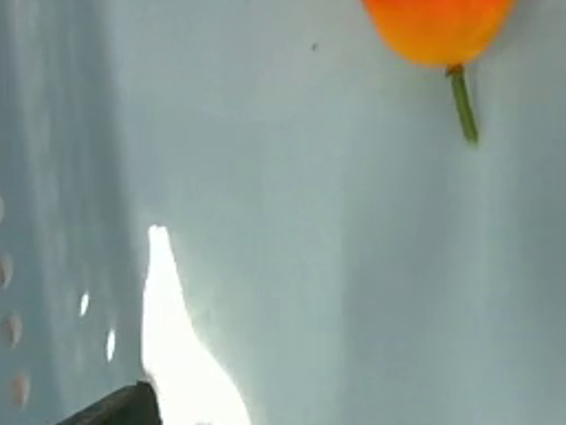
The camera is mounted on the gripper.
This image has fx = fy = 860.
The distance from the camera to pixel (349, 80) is 22.8 centimeters.
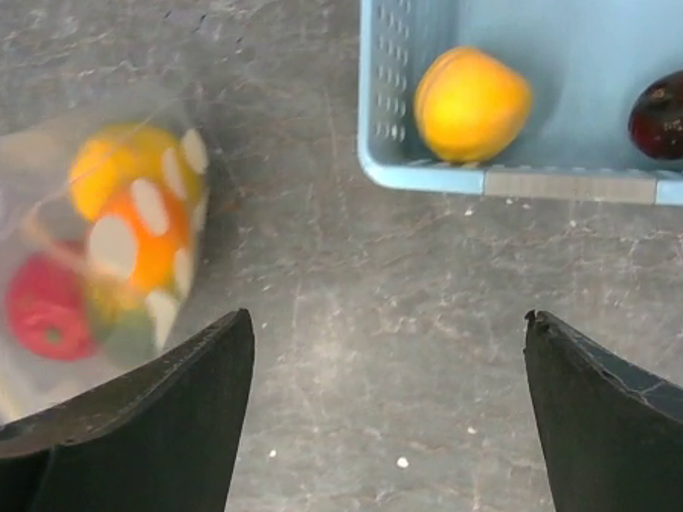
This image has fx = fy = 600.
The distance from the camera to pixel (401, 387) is 40.2 centimeters.
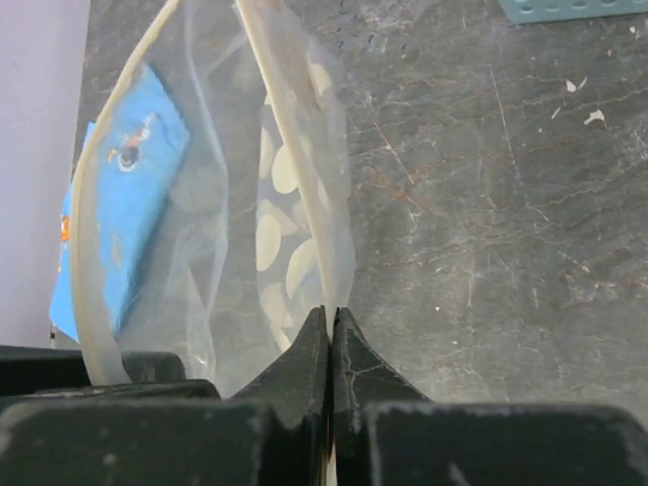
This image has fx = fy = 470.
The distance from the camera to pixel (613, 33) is 27.6 centimeters.
